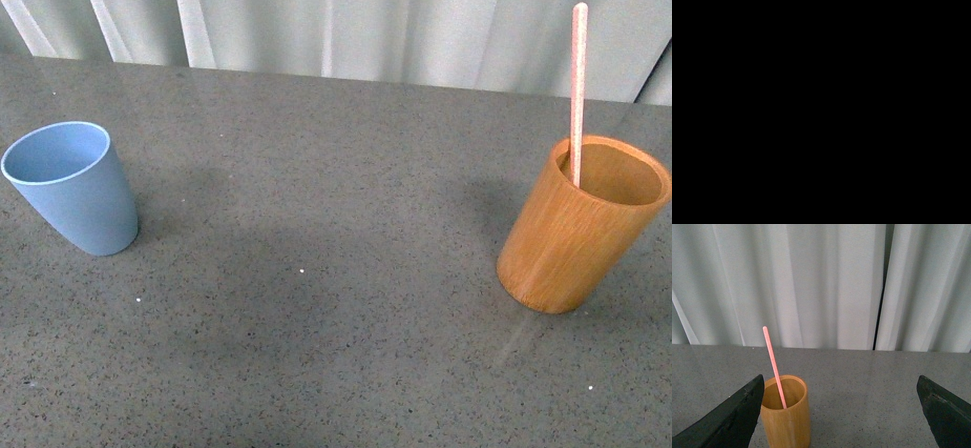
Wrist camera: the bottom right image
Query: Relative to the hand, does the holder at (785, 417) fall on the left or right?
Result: Left.
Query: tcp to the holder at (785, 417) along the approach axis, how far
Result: Still 9.7 cm.
